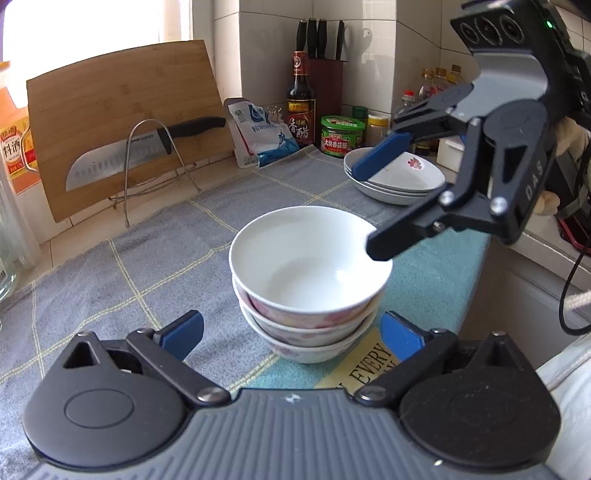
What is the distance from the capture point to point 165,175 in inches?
18.91

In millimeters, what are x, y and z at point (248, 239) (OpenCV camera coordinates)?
(-33, -5, 205)

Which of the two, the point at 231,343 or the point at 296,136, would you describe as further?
the point at 296,136

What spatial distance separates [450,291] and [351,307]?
0.19m

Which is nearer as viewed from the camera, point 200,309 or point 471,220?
point 471,220

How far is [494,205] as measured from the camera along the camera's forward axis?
77 millimetres

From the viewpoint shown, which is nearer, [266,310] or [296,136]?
[266,310]

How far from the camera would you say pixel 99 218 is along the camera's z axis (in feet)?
1.30

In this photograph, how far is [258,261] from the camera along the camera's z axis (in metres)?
0.21

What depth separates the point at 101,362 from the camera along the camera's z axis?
6.4 centimetres

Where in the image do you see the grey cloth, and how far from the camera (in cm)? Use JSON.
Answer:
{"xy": [110, 280], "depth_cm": 27.3}

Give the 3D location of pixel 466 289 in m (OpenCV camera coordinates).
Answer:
(0.197, 0.048, 0.264)

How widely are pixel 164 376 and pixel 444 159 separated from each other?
0.69 m

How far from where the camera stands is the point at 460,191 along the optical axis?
9.6 centimetres

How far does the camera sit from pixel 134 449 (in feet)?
0.11

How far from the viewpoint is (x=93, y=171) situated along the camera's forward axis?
0.32 m

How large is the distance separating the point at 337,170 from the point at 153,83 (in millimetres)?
381

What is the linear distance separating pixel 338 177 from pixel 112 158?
1.271 feet
